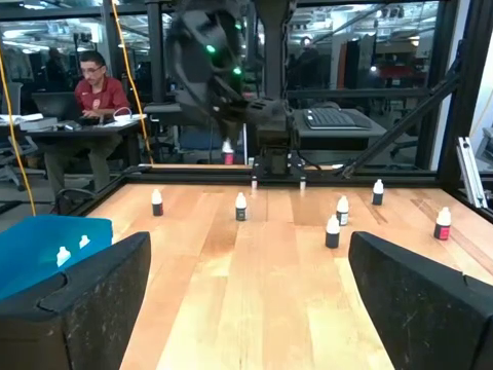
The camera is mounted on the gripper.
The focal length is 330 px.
Q1. If some code reports x(the white cap at pixel (334, 222)) > x(the tiny white-capped plastic bottle at pixel (64, 255)) for this photo, which way across the image, right or left, does its x-axis run?
A1. Right.

Q2. Supposing the image were spun a quarter turn twice, would the white cap at pixel (334, 222) lie to the right or left of the tiny white-capped plastic bottle at pixel (64, 255)?
A2. Left.

